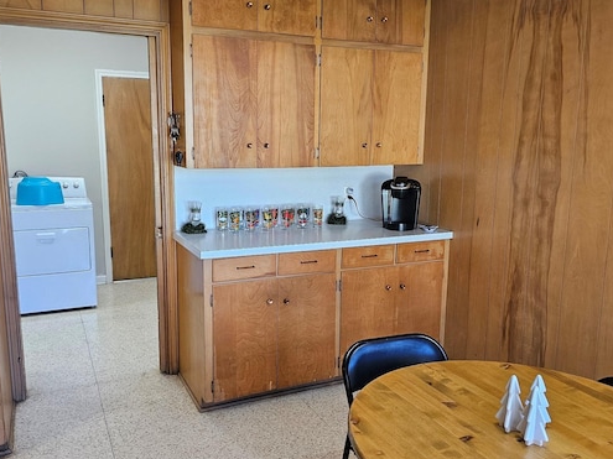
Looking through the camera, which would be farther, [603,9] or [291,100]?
[291,100]

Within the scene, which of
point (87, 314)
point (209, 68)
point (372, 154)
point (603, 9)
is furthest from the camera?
point (87, 314)

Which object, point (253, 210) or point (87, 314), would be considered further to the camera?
point (87, 314)

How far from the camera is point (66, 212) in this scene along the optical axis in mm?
4273

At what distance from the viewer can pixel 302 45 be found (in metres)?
2.98

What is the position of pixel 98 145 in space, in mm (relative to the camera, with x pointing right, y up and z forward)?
(-1984, 802, 4890)

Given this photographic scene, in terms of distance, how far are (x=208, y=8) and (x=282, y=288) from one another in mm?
1543

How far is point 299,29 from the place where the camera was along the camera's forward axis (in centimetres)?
295

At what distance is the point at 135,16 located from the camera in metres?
2.82

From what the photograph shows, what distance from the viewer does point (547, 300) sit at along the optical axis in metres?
2.69

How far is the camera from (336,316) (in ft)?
10.0

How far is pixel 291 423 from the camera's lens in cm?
273

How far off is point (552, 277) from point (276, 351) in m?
1.48

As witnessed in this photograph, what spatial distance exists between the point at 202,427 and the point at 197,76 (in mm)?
1841

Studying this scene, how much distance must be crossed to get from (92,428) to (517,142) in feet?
8.70

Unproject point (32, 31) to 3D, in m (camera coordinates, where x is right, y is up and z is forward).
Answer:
(-2.41, 1.74, 4.48)

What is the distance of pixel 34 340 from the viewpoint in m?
3.78

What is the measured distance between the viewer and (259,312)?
2.83 meters

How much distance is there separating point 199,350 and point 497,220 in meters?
1.78

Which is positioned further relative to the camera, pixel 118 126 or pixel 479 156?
pixel 118 126

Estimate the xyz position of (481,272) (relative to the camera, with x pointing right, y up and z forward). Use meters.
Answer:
(1.00, -0.25, 3.08)

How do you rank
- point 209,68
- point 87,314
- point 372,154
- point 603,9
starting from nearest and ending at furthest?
1. point 603,9
2. point 209,68
3. point 372,154
4. point 87,314

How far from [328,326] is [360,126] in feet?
4.01
